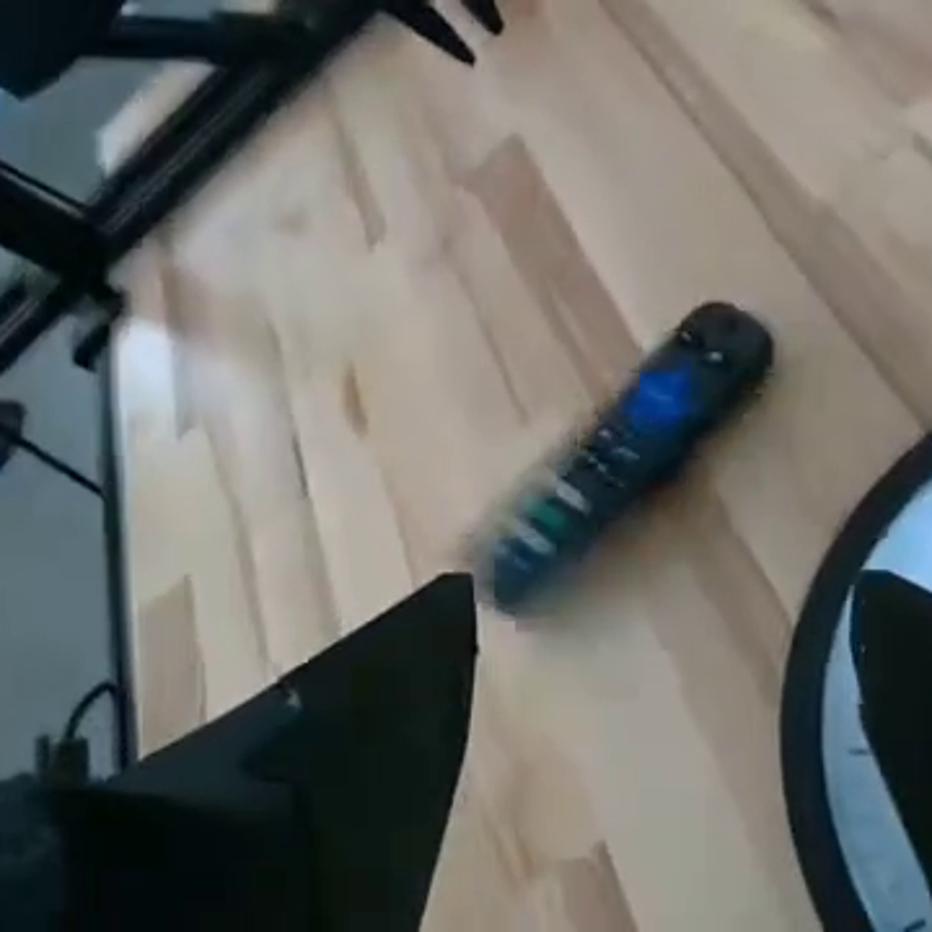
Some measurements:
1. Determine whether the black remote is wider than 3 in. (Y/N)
N
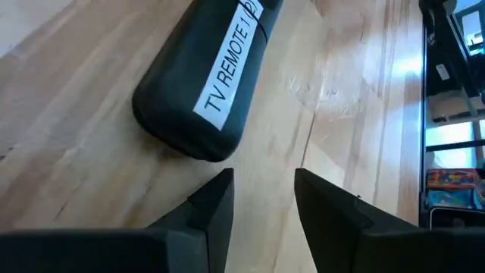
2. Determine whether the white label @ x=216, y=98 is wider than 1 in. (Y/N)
N
